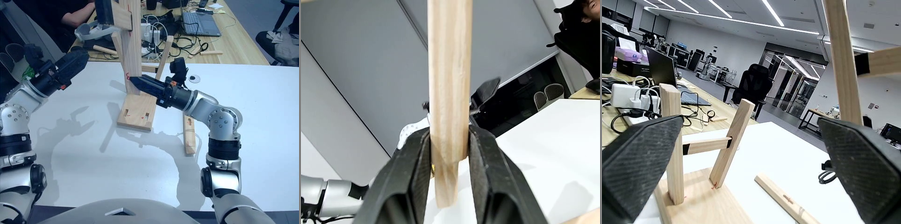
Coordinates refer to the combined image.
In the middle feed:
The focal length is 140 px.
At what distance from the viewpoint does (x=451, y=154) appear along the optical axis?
86mm

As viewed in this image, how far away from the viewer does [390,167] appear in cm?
6.1

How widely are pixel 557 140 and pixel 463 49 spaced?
1.431 feet

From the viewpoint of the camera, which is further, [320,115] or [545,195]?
[320,115]

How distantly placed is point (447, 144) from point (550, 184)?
0.319 meters

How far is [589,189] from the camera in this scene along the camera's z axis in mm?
243

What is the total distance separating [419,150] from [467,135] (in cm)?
3.2

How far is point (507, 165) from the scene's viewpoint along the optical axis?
0.202 ft

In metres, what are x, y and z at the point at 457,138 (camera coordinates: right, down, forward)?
(0.005, 0.011, 0.085)

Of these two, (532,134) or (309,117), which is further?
(309,117)

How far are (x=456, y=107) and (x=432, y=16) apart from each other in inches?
1.94

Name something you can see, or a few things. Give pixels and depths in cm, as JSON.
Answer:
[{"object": "leg", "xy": [448, 93], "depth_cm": 7.9}]

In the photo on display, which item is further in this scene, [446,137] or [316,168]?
[316,168]

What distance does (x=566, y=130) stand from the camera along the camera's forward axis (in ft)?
1.326

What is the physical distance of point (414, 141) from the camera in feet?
0.248

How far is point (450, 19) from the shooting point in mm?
73

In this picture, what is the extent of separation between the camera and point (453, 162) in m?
0.088

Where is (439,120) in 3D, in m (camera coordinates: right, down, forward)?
(-0.006, 0.001, 0.082)
